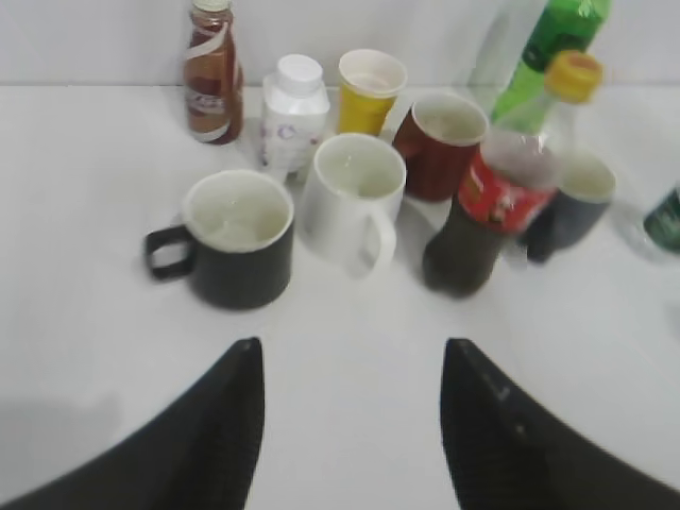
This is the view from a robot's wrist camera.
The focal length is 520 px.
Q: Order point (x=71, y=98) and point (x=455, y=254) by distance to the camera: which is closest?
A: point (x=455, y=254)
Q: Which of point (x=670, y=17) and point (x=104, y=168) is the camera farther from?
A: point (x=670, y=17)
Q: depth check: point (x=503, y=63) beyond point (x=145, y=158)?
A: yes
Q: At what distance from the camera does point (x=354, y=119) appear? Roughly is fine.
A: 550mm
